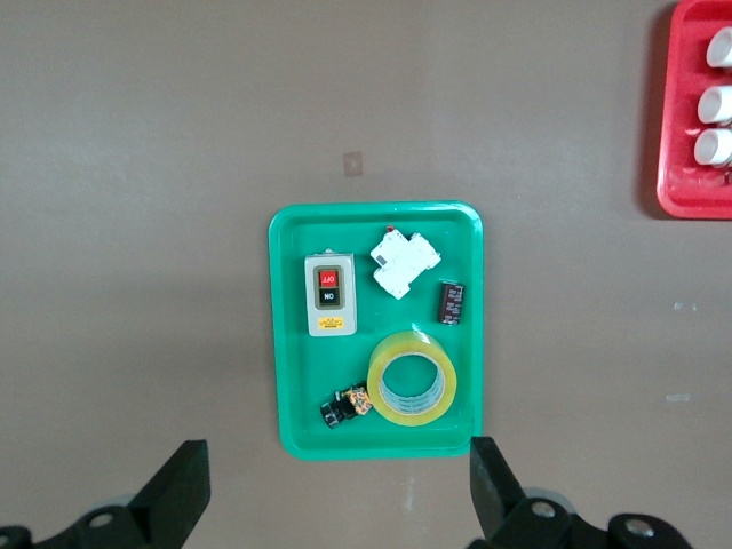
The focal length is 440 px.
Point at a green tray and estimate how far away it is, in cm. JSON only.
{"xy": [316, 366], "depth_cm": 59.1}
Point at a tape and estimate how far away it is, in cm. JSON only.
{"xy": [418, 411], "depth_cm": 55.5}
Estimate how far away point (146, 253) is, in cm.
57.2
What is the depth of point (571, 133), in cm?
55.2
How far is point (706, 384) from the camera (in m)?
0.596
